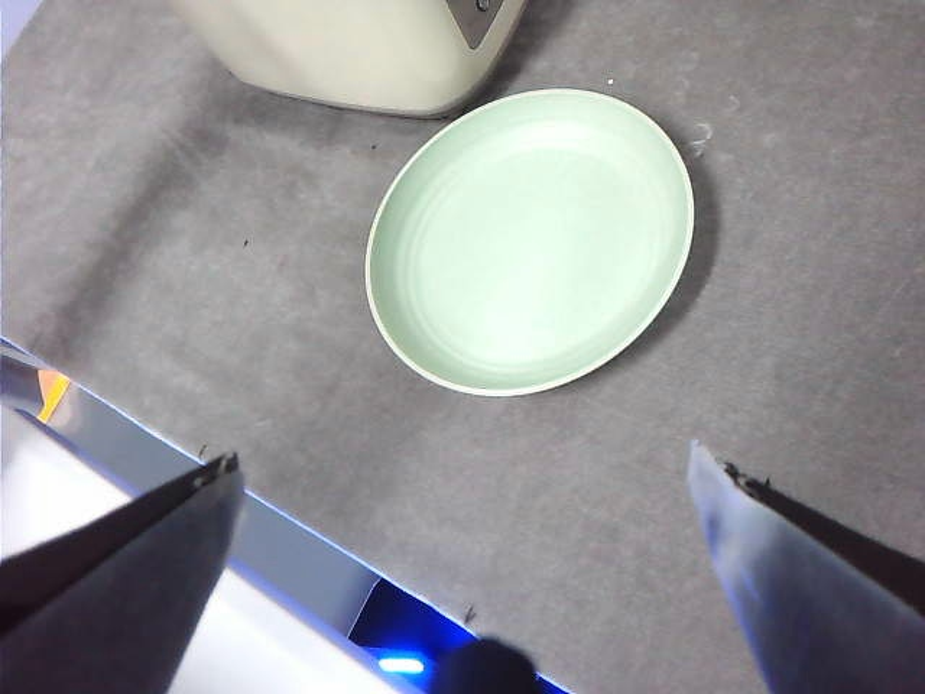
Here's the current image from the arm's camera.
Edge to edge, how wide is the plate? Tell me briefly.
About 19.7 cm, judging by the image.
